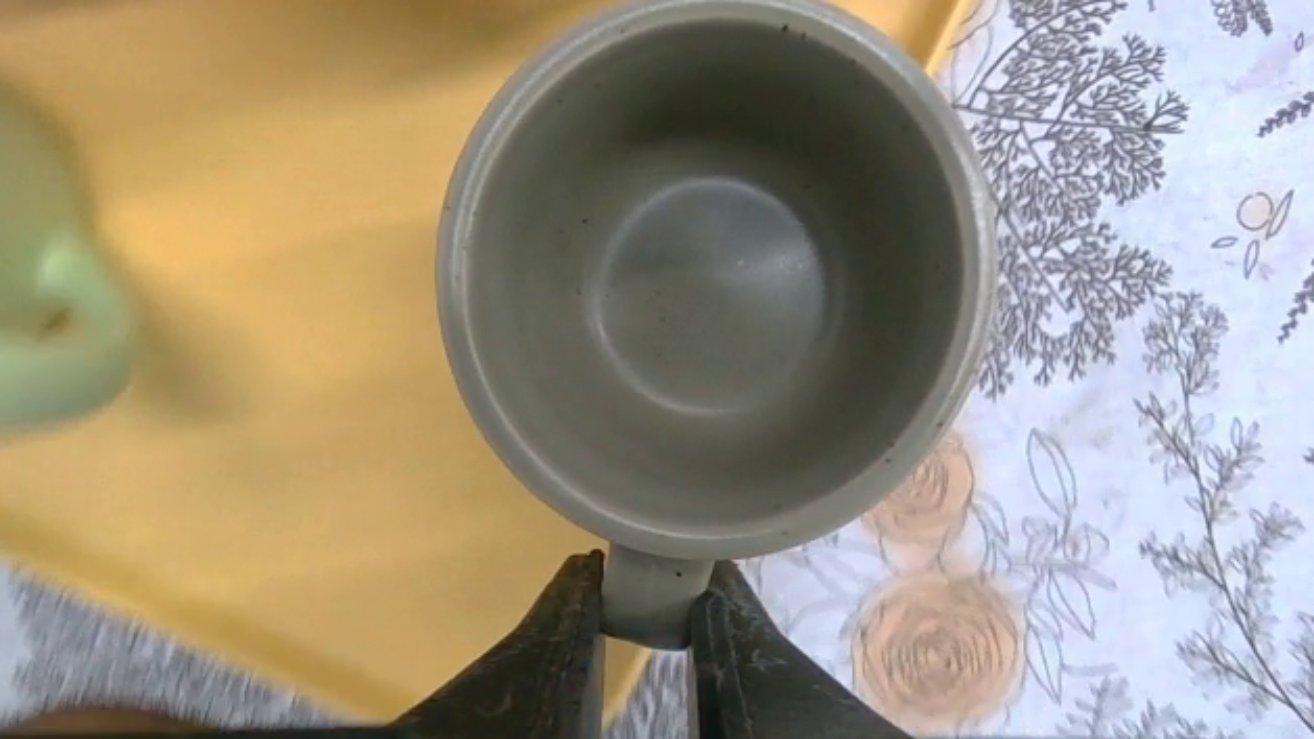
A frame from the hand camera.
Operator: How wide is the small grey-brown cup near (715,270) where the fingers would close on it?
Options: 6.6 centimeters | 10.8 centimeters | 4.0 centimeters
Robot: 6.6 centimeters
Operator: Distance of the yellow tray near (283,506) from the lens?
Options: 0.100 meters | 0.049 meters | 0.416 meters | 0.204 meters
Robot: 0.204 meters
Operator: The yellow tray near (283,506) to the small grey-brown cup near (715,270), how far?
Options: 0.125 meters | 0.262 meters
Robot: 0.125 meters
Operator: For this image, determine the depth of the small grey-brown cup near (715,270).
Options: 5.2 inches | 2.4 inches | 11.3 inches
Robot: 5.2 inches
